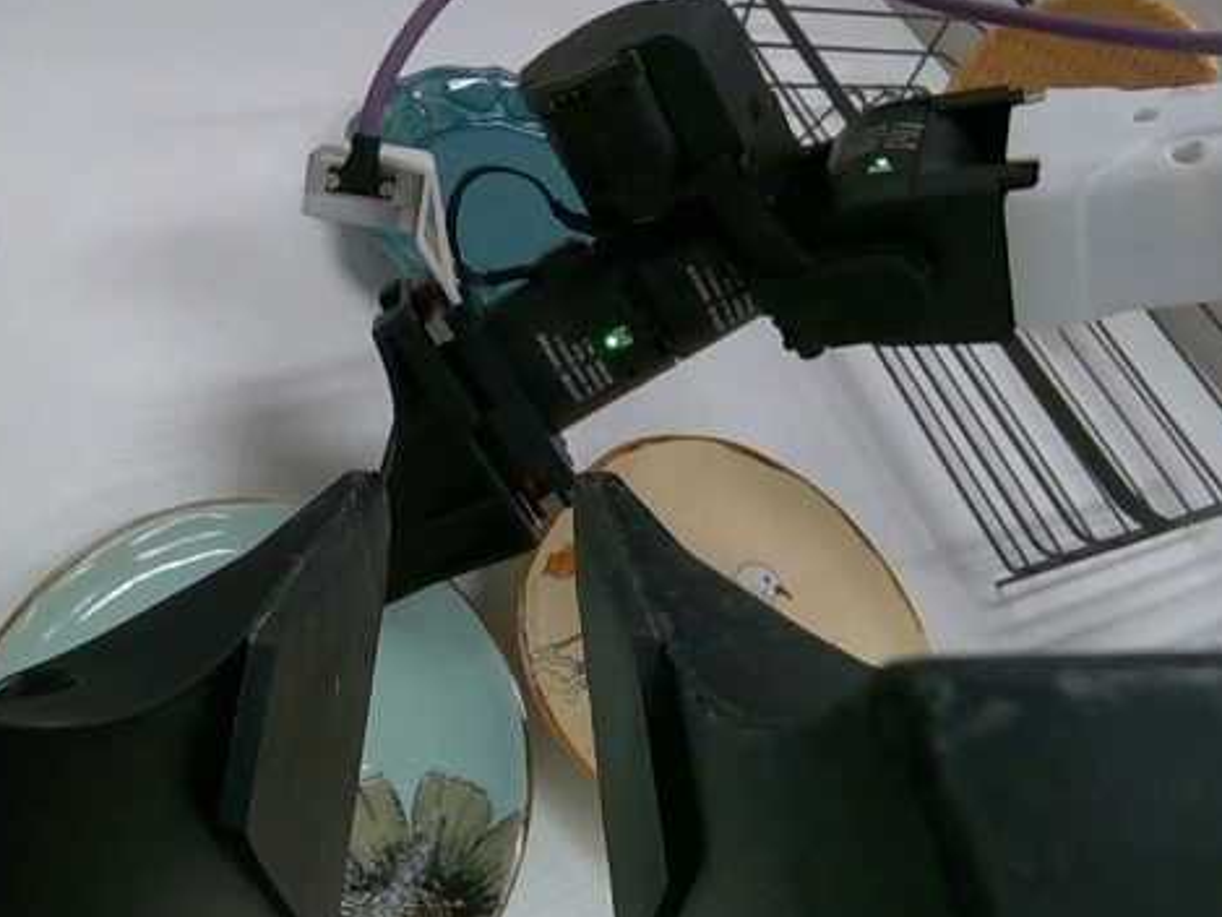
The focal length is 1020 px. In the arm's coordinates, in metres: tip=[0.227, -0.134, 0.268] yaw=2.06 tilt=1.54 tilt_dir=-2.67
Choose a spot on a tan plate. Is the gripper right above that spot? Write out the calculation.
Tan plate: pixel (749, 517)
Going straight down, the gripper lands at: (255, 864)
Gap right in the image ~ 0.209 m
Gap up in the image ~ 0.165 m
Image right, in the arm's axes = (cos(yaw), sin(yaw)) = (cos(2.06), sin(2.06)) = (-0.470, 0.883)
Image up, in the arm's axes = (-sin(yaw), cos(yaw)) = (-0.883, -0.470)
Move = gap right * image right + gap up * image up = 0.209 * (-0.470, 0.883) + 0.165 * (-0.883, -0.470) = (-0.244, 0.107) m
Goal = tip + move = (0.227, -0.134) + (-0.244, 0.107) = (-0.017, -0.027) m
Length of the move = sqrt((-0.244)**2 + 0.107**2) = 0.266 m
Lined up (within 0.02 m)? 0.266 >= 0.02, so no
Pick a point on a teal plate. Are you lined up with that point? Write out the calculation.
Teal plate: pixel (441, 816)
Going straight down, the gripper lands at: (255, 864)
Gap right in the image ~ 0.063 m
Gap up in the image ~ 0.019 m
Image right, in the arm's axes = (cos(yaw), sin(yaw)) = (cos(2.06), sin(2.06)) = (-0.470, 0.883)
Image up, in the arm's axes = (-sin(yaw), cos(yaw)) = (-0.883, -0.470)
Move = gap right * image right + gap up * image up = 0.063 * (-0.470, 0.883) + 0.019 * (-0.883, -0.470) = (-0.046, 0.047) m
Goal = tip + move = (0.227, -0.134) + (-0.046, 0.047) = (0.181, -0.087) m
Length of the move = sqrt((-0.046)**2 + 0.047**2) = 0.066 m
Lined up (within 0.02 m)? 0.066 >= 0.02, so no
